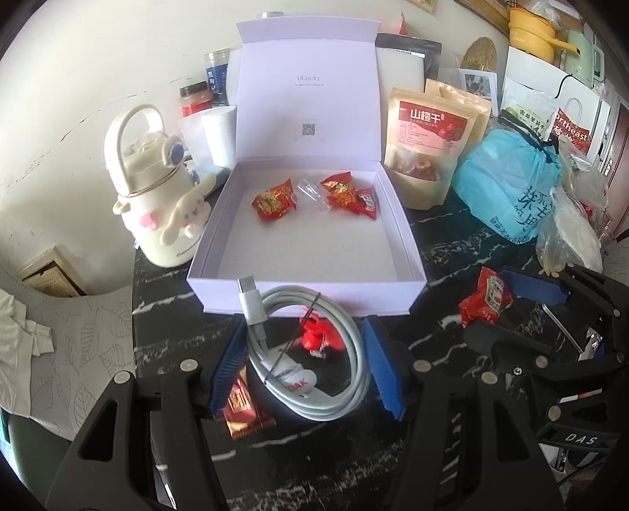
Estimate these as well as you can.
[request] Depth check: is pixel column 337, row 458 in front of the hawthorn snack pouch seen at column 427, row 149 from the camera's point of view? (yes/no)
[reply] Yes.
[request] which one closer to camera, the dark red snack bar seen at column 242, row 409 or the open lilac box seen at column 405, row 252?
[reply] The dark red snack bar is the nearer one.
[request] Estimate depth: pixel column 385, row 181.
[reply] Approximately 31.1 cm.
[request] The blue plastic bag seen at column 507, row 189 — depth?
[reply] About 25.2 cm.
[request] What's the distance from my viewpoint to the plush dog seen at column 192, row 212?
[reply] 22.8 cm.
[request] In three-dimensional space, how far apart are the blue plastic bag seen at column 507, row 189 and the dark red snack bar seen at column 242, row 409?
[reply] Looks like 42.1 cm.
